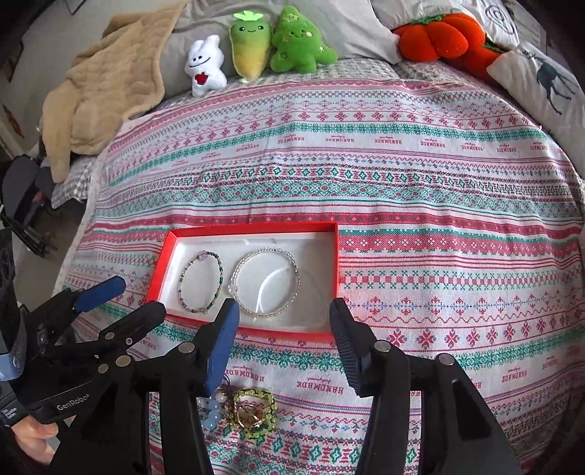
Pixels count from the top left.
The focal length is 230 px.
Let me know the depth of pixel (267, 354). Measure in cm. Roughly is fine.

about 19 cm

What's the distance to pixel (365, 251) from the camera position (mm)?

about 223 mm

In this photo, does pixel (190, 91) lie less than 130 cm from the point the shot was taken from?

yes

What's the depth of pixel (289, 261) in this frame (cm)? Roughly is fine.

about 20 cm

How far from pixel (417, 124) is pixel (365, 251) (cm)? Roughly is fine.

about 23 cm

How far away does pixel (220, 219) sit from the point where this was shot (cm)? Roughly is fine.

about 28 cm

